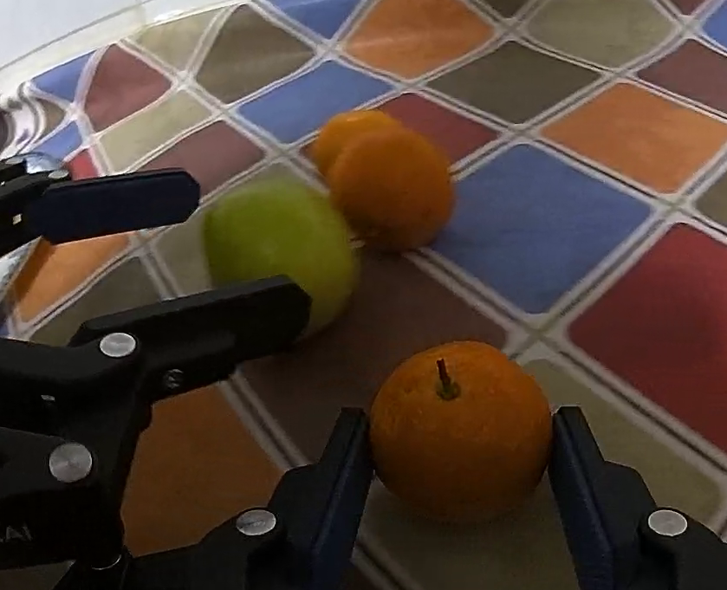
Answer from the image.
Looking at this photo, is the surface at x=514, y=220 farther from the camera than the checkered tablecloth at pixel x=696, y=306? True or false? True
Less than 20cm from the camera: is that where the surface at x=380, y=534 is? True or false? True
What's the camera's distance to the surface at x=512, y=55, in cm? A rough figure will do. The depth of the surface at x=512, y=55 is 27cm.
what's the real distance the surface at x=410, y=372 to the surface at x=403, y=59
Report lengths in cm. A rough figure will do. The segment joining the surface at x=410, y=372 and the surface at x=403, y=59 has a length of 23cm.
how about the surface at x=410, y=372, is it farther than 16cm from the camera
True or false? False
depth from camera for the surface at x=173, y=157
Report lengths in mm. The distance between the lens and the surface at x=173, y=157 is 272mm.
